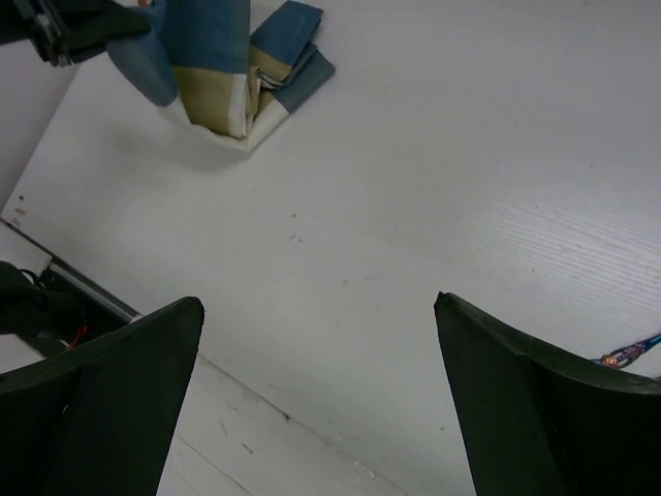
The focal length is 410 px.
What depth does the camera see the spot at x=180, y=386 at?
It's roughly 12.7 centimetres from the lens.
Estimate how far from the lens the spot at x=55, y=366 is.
8.4 centimetres.
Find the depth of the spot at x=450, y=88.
It's 47.0 centimetres away.
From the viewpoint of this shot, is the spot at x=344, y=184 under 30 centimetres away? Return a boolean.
False
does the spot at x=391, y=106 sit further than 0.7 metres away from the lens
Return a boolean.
False
